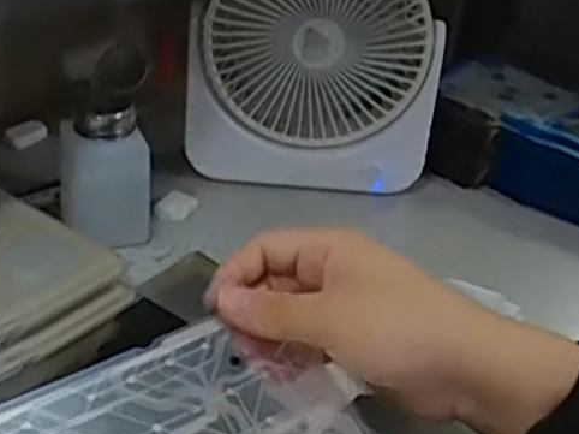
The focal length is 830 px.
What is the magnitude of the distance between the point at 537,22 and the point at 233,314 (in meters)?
0.615

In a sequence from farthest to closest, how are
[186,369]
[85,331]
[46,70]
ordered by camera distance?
[46,70]
[85,331]
[186,369]

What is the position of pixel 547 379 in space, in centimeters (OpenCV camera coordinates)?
(11.2, 7.0, 36.6)

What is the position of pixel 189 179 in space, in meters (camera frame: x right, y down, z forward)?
(-0.082, -0.030, 0.674)

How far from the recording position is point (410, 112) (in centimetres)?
65.0

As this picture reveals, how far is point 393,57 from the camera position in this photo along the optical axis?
628mm

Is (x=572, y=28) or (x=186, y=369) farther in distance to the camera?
(x=572, y=28)

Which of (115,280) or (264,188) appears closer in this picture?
(115,280)

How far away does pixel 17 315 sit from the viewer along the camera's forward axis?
0.410 m

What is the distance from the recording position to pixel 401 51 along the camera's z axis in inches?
24.61

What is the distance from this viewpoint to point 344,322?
1.221 ft

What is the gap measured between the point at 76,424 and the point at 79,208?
0.247m

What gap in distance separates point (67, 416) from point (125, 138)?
240 millimetres

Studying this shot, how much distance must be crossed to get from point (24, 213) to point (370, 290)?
0.225 metres

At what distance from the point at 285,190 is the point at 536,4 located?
1.193ft

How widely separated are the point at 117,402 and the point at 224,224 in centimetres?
27.1

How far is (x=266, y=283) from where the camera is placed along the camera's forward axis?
42.1 centimetres

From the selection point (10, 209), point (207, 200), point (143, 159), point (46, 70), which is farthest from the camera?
point (46, 70)

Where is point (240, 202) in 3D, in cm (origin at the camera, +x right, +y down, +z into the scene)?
(-3.8, -1.1, 65.0)

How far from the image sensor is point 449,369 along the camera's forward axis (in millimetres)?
367

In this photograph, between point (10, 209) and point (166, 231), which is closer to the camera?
point (10, 209)

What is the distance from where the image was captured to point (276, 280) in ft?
1.373

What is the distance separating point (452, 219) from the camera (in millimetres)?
689
